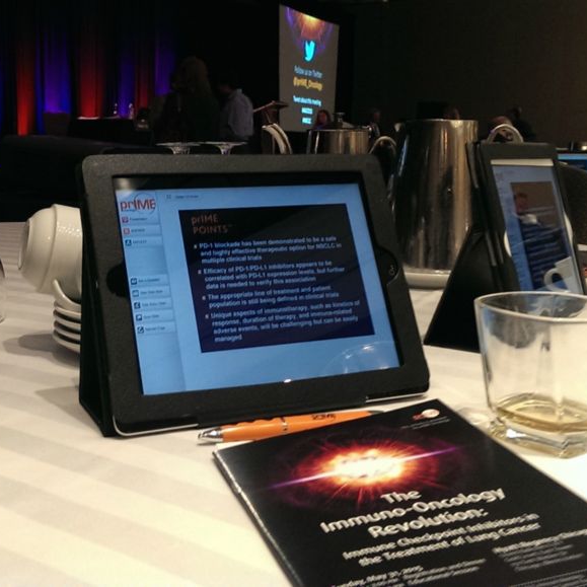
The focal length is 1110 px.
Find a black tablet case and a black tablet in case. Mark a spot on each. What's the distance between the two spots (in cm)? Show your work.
Black tablet case: at (101, 343), depth ≈ 77.8 cm
Black tablet in case: at (239, 292), depth ≈ 82.3 cm
Difference in the image plane ≈ 10.6 cm
Depth difference = 82.3 - 77.8 = 4.5 cm
Distance = √(difference in the image plane² + depth difference²) = √(10.6² + 4.5²) = 11.5 cm
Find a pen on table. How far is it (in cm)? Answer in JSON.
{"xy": [276, 427], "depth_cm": 77.0}
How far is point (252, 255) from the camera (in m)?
0.833
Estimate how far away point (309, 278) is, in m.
0.843
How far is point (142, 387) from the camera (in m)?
0.779
